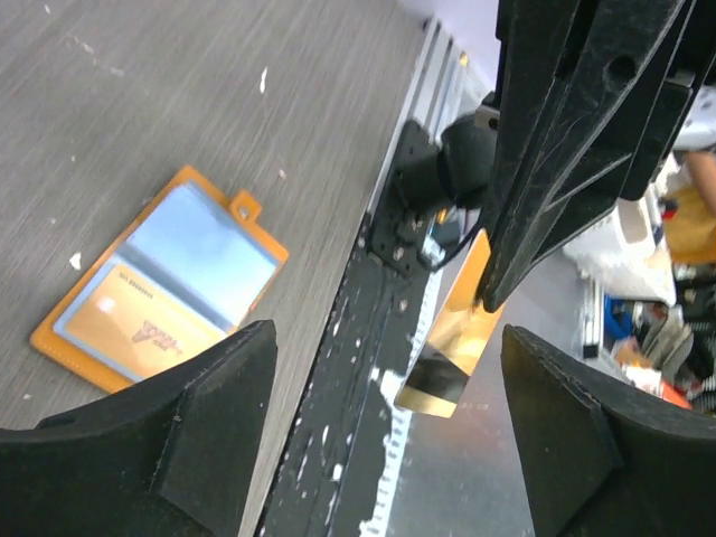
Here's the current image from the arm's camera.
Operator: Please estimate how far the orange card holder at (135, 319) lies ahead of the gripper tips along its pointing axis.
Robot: 9.2 cm
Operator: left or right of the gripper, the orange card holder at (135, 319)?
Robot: left
